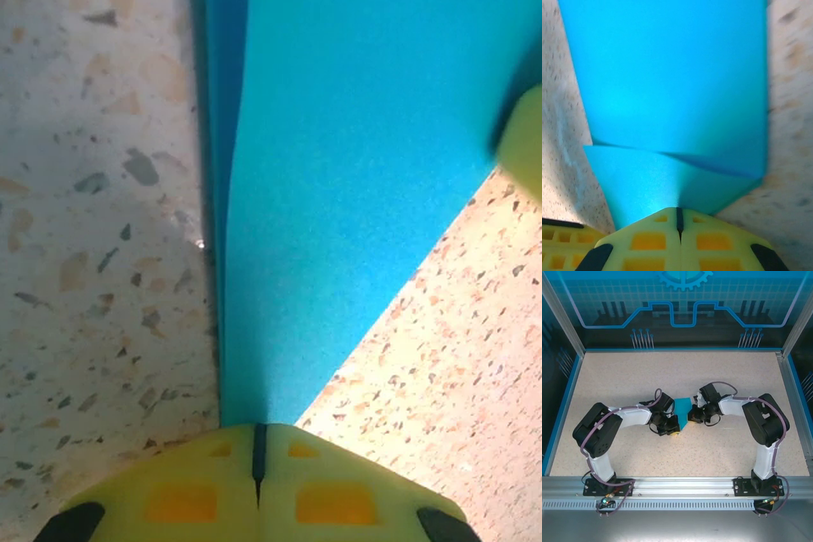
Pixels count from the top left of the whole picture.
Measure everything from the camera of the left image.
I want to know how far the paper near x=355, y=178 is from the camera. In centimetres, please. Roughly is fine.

8

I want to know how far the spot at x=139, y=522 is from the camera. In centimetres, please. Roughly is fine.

6

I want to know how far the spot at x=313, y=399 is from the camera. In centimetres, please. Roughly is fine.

10

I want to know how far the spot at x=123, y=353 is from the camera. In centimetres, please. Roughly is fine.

7

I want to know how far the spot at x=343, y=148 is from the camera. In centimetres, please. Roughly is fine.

7

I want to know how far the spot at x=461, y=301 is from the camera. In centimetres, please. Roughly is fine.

11

